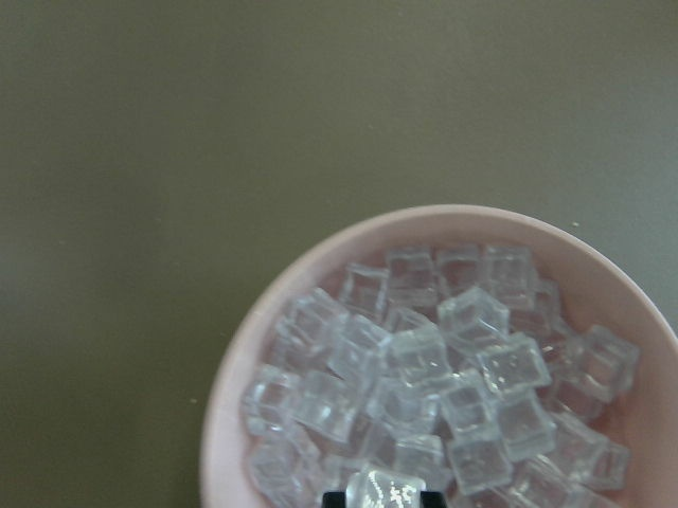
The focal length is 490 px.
**how far past the point at [616, 375] is the point at [102, 116], depth-wise
In metres, please.**
~0.074 m

**Which of the point at [119, 161] or the point at [306, 360] is the shorter distance from the camera?**
The point at [306, 360]

**So how far is the point at [306, 360] from the point at [384, 134]? In metres, please.**
~0.151 m

**Okay, the point at [384, 134] versus the point at [486, 445]: which one's closer to the camera?**
The point at [486, 445]

